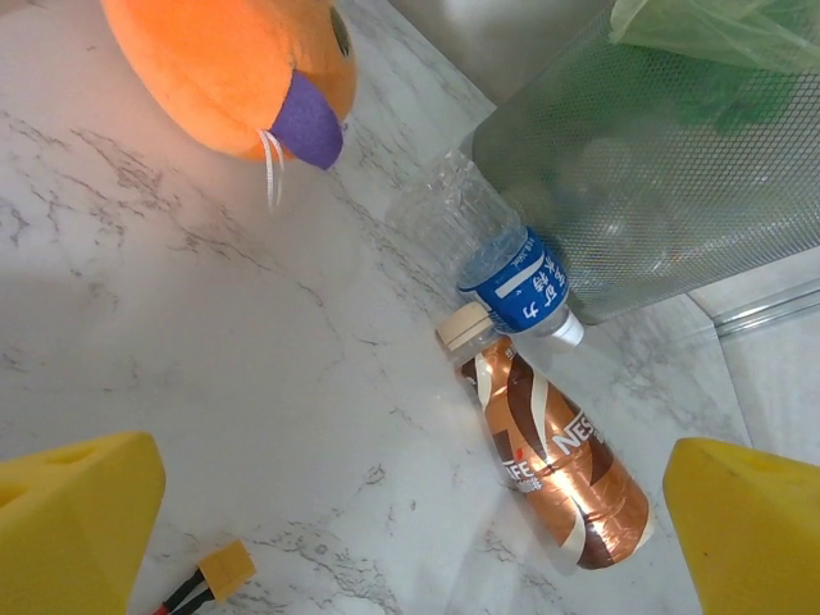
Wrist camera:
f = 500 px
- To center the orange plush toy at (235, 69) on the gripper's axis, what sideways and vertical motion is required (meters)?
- Move 0.069 m left and 0.057 m up.
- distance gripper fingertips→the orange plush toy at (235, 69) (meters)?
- I estimate 0.166 m.
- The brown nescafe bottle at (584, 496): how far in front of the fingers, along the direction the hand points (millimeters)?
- I'd say 118 mm.
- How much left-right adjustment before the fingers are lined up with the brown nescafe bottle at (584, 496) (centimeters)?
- It's 9.3 cm right.
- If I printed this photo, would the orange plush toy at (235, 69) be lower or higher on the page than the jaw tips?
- The orange plush toy at (235, 69) is higher in the photo.
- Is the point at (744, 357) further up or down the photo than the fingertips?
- The point at (744, 357) is further up in the photo.
